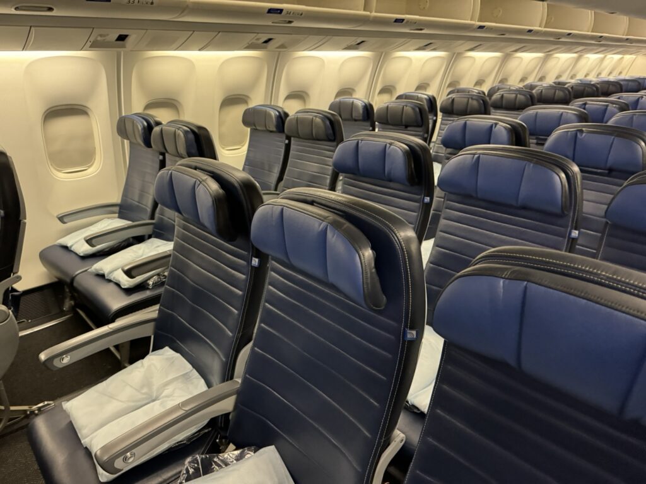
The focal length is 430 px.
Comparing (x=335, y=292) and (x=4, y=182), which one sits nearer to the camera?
(x=335, y=292)

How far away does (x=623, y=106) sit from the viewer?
489cm

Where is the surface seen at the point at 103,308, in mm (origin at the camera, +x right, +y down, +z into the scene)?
(-1282, 389, 2523)

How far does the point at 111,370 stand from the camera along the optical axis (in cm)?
283

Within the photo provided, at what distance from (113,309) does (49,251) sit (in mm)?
1177

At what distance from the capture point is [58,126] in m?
3.76

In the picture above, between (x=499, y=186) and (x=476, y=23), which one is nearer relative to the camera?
(x=499, y=186)

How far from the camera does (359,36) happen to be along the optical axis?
532 cm

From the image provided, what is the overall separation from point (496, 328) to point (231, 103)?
501cm

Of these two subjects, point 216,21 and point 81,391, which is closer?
point 81,391

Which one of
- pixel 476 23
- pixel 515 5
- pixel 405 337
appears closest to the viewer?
pixel 405 337

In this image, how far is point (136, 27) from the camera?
10.8 ft

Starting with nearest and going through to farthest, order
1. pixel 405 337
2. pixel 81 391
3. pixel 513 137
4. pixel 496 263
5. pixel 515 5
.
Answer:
1. pixel 496 263
2. pixel 405 337
3. pixel 81 391
4. pixel 513 137
5. pixel 515 5

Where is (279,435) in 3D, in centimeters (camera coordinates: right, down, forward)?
(-14, 65, 144)

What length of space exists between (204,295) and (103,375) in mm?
1501

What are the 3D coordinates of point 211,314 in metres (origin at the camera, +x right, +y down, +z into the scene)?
(-0.45, 0.29, 1.75)

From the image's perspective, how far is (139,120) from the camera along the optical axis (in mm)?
3373

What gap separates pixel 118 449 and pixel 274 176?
3.07 meters

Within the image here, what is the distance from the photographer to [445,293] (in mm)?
929

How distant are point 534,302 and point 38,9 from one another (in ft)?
10.1

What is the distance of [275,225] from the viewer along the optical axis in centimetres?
132

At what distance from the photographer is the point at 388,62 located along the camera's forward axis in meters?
7.56

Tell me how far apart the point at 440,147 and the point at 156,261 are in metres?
4.48
